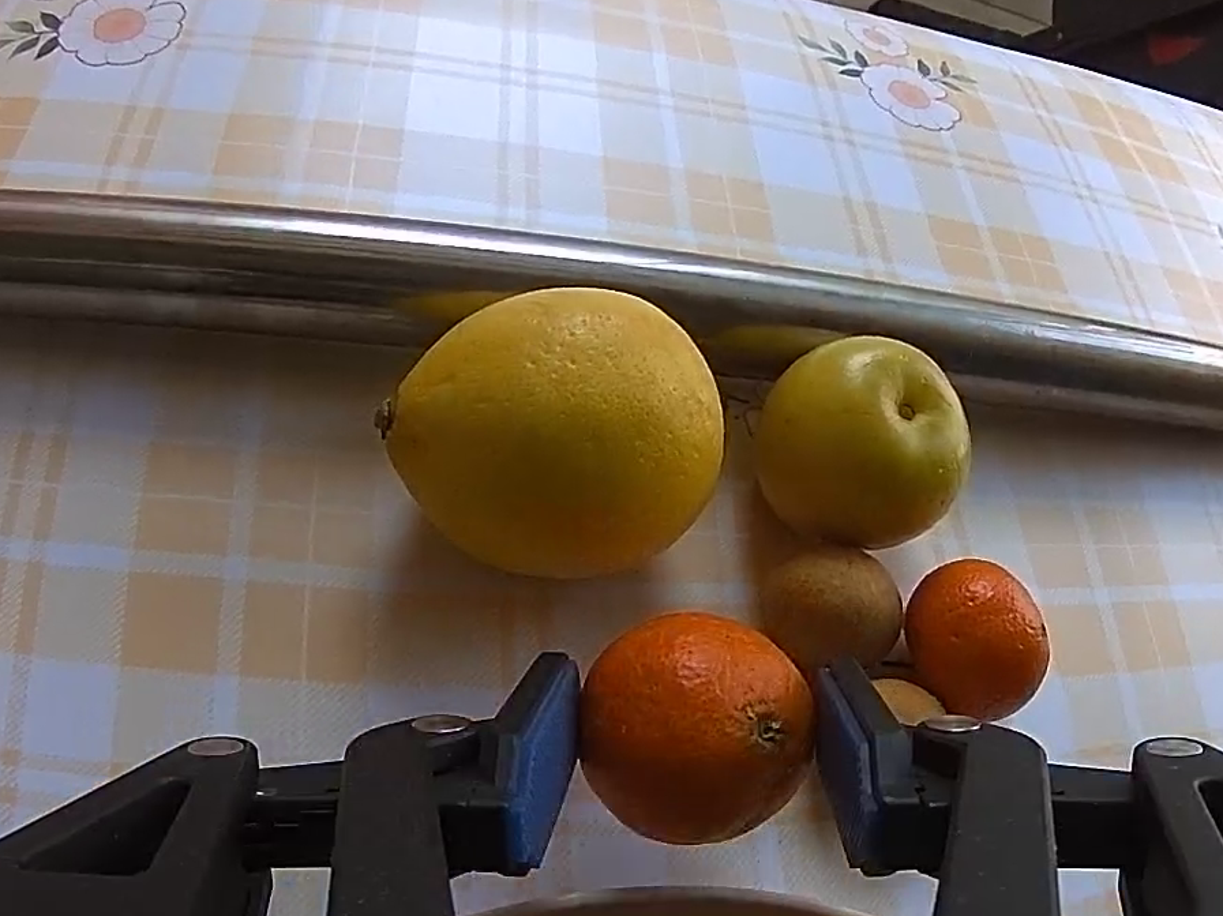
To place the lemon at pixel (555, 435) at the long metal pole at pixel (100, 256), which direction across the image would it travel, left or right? left
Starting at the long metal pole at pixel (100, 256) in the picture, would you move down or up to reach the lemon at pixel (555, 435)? down
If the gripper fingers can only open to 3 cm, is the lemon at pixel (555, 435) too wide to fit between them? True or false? True.
